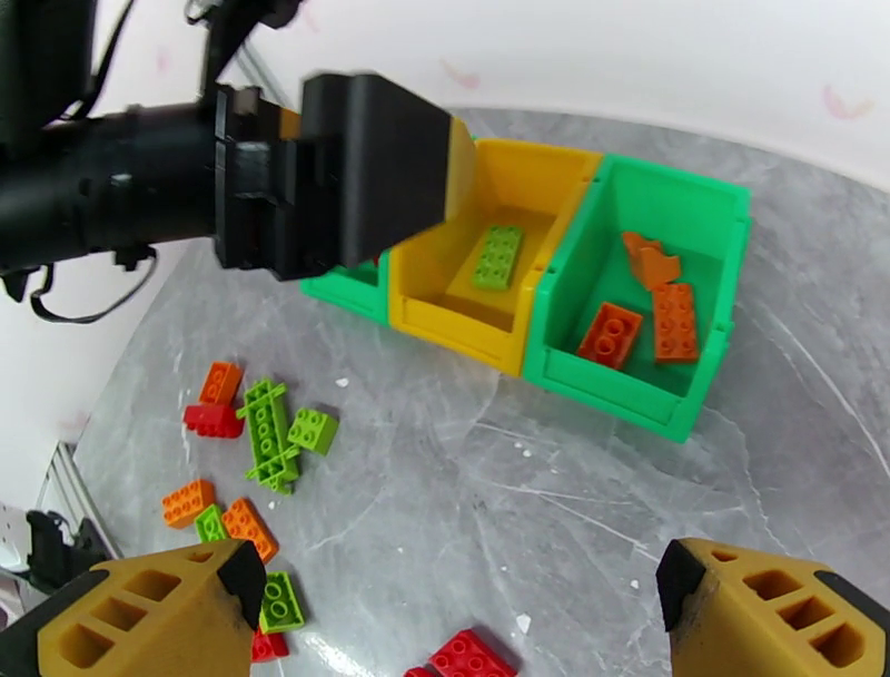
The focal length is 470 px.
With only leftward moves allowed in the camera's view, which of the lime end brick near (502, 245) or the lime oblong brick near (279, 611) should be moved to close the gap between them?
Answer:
the lime end brick
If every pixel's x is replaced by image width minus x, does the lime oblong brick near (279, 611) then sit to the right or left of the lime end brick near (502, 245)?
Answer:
right
